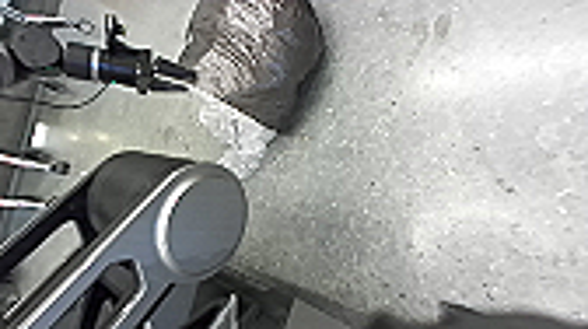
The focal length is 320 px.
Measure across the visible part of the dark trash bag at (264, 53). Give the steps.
Real size ~ 24.8 cm
Edge pixels: (195, 22), (306, 72)
Size in the image = sqrt((306 - 195)**2 + (72 - 22)**2) = 122 px
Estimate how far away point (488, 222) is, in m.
0.447
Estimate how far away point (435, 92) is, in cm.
53.0
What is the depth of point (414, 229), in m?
0.504
